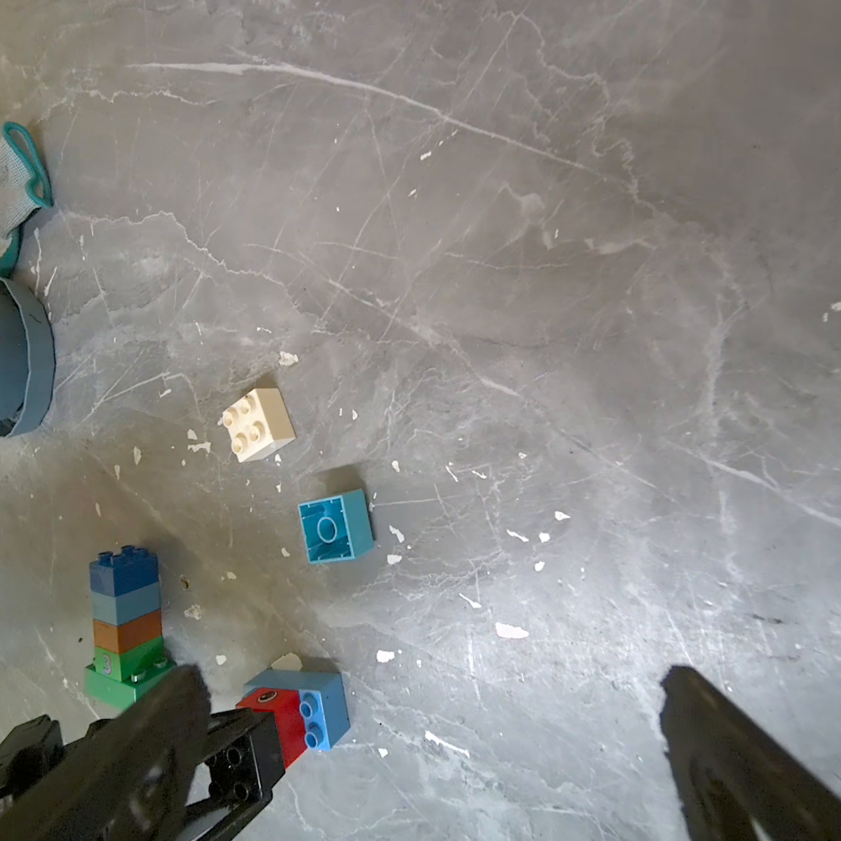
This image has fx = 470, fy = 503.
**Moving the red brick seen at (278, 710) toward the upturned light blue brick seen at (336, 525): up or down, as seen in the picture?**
up

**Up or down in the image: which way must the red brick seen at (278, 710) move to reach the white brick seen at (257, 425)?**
up

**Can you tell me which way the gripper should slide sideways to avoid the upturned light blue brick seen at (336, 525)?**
right

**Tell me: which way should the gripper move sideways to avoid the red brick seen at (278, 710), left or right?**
right

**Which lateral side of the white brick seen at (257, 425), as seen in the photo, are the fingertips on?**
right

